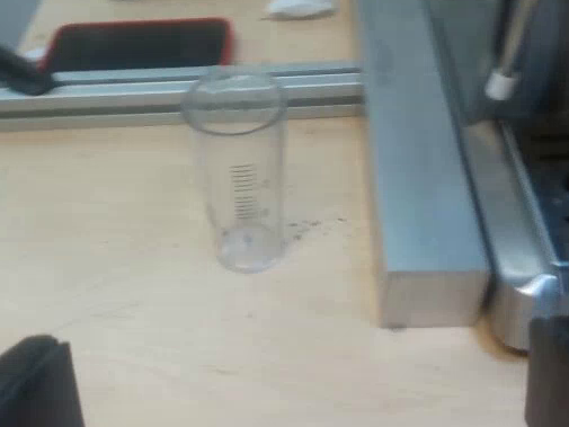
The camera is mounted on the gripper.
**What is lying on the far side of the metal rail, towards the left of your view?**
a black, flat object with a red edge

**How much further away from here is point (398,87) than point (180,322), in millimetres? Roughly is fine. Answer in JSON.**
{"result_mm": 59}

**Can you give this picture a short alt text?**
Clear measuring cup beside a metal bar

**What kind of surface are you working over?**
a pale, wood-like tabletop

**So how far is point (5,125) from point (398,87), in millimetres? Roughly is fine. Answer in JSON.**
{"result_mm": 282}

